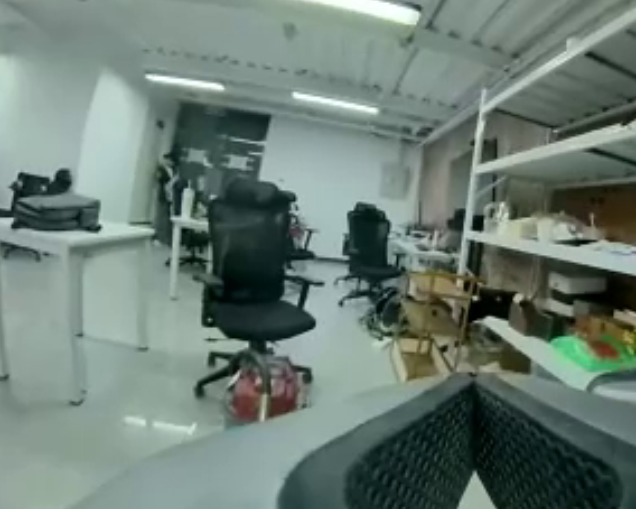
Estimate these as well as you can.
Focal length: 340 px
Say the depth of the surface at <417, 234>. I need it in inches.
175.2 inches
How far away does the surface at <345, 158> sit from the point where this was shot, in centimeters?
572.4 centimeters
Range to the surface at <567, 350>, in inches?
39.2 inches
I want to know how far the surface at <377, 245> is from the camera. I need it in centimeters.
422.1 centimeters
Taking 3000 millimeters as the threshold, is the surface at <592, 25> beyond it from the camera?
no
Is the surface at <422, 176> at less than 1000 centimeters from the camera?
yes
